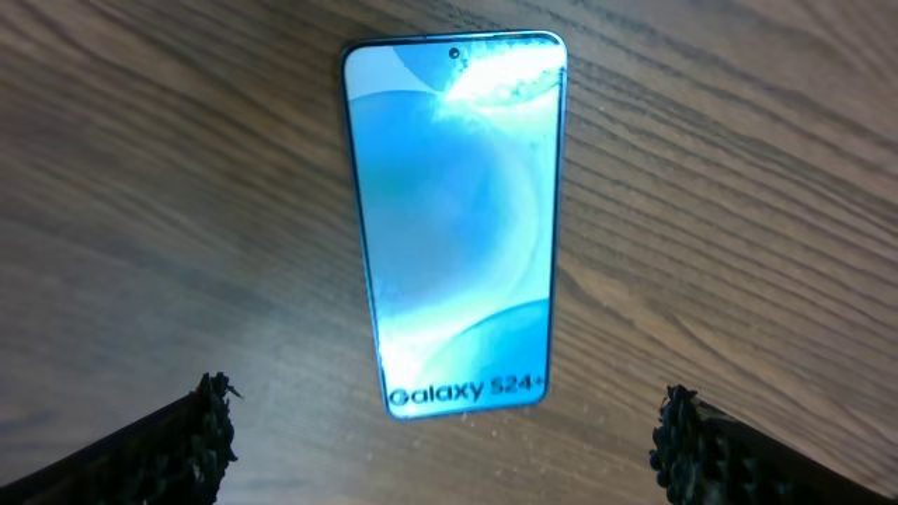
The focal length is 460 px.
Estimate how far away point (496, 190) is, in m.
0.169
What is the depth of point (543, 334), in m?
0.198
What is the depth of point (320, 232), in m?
0.176
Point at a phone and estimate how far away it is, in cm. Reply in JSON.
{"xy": [453, 97], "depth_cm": 15.5}
